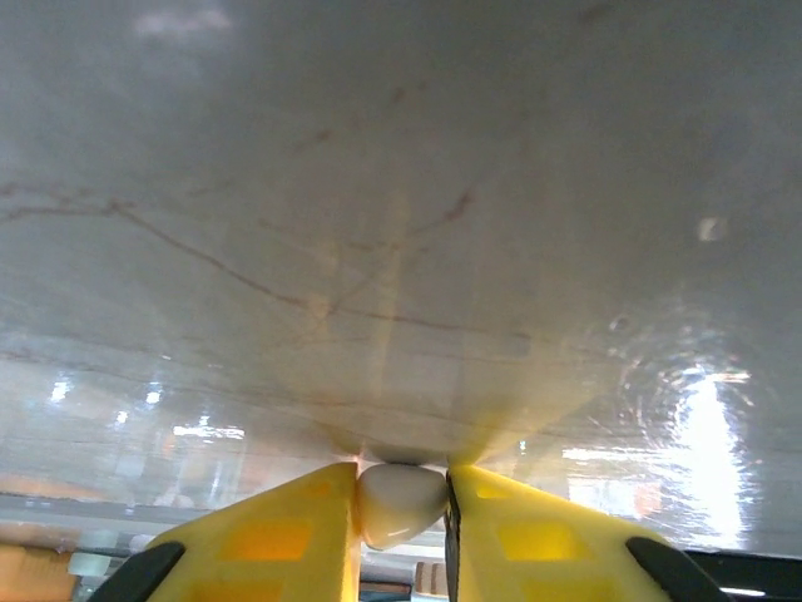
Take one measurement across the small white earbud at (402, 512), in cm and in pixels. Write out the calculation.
Actual span: about 1.2 cm
Edges: (402, 464), (402, 542)
Span in the image = 542 - 464 = 78 px
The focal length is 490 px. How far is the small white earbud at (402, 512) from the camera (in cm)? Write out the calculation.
Depth = focal length * actual span / span in the image = 490 * 1.2 / 78 = 7.5 cm
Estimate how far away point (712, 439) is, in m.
0.063
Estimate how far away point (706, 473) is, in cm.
7.9
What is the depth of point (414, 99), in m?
0.024
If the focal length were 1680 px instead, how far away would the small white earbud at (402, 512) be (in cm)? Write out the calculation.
Depth = focal length * actual span / span in the image = 1680 * 1.2 / 78 = 25.8 cm
